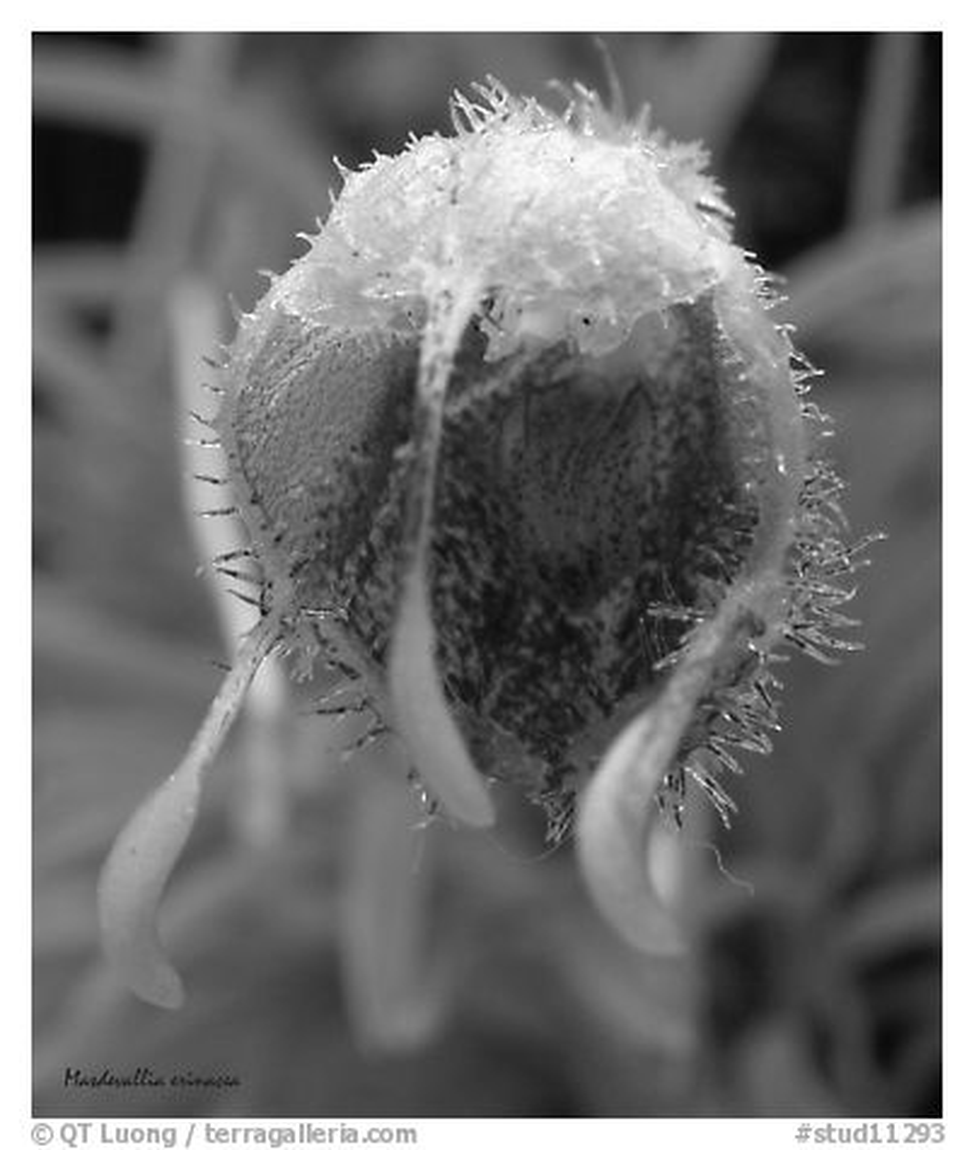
- the orchid flower observed depth: 1.6 inches
- the curled sepal tail @ (414, 595) depth value: 1.5 inches
- distance camera to the spot at pixel (390, 208): 1.6 inches
- Distance (the spot at pixel (632, 547), the curled sepal tail @ (414, 595)): 0.2 inches
- 3D distance between the spot at pixel (740, 491) and the spot at pixel (467, 293): 0.2 inches
- estimated depth of the spot at pixel (632, 547): 1.7 inches
